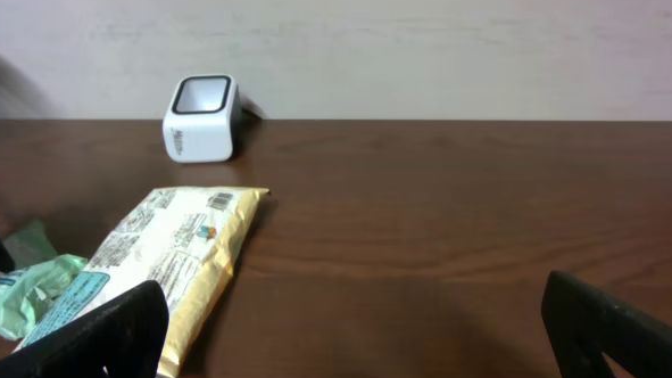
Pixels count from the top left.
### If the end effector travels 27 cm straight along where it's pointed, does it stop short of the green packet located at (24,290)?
no

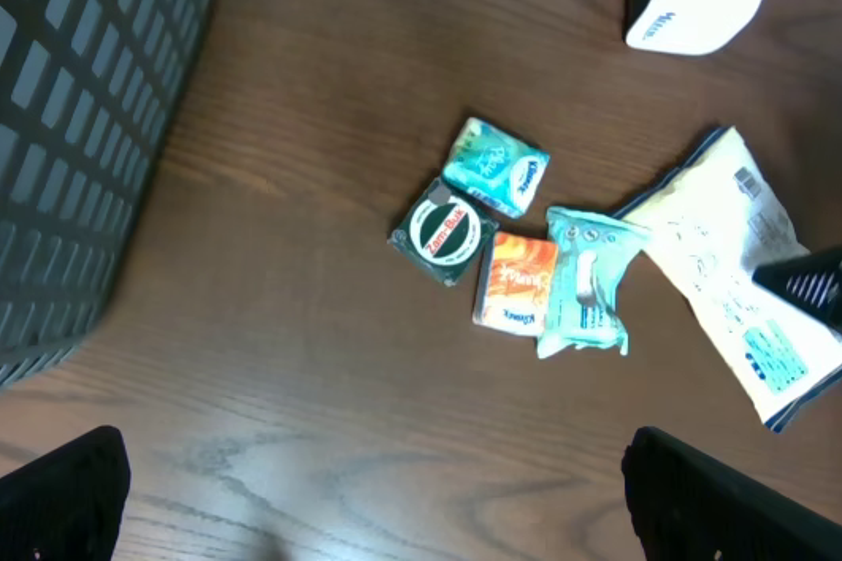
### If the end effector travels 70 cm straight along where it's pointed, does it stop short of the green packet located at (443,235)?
no

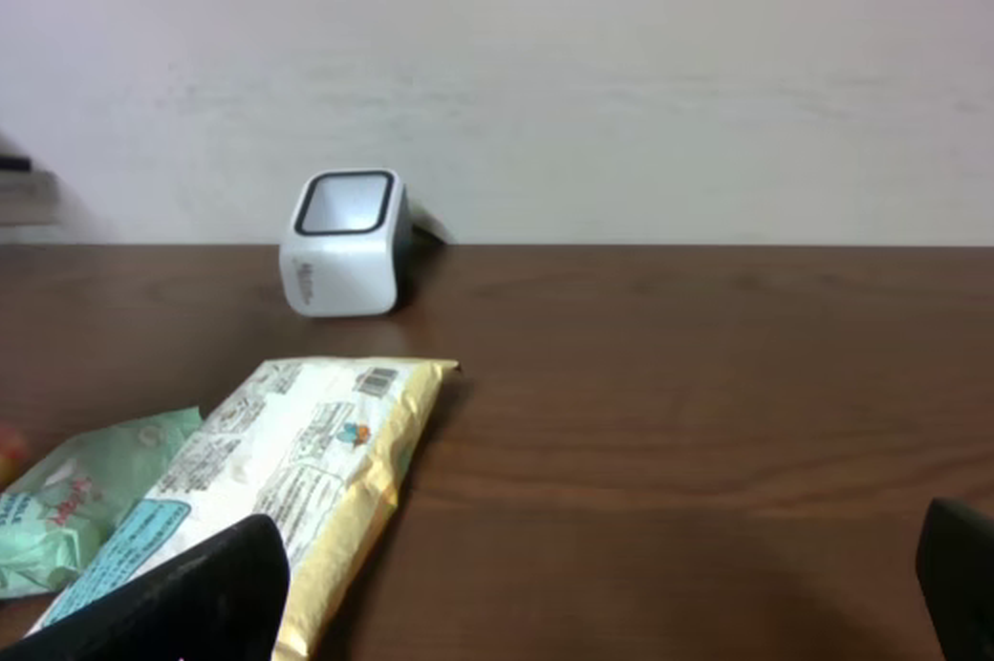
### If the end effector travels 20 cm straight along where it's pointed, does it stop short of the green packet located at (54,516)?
no

